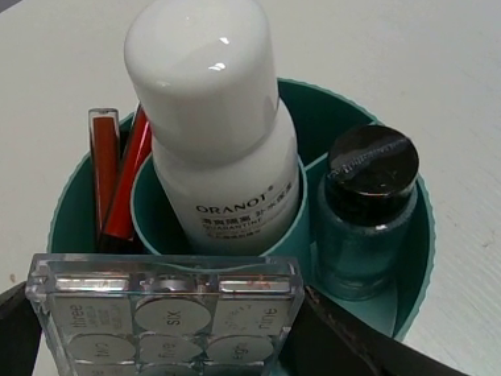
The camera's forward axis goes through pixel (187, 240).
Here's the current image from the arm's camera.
> What are the coordinates, in millimeters, of the palette in a camera-centered frame with axes x right, y down, z forward?
(-12, 22, 134)
> Relative to the point where the closed fingertips meet, find the position of the white bottle along the camera axes x right, y down, z forward. Give the answer in millimeters.
(9, -55, -36)
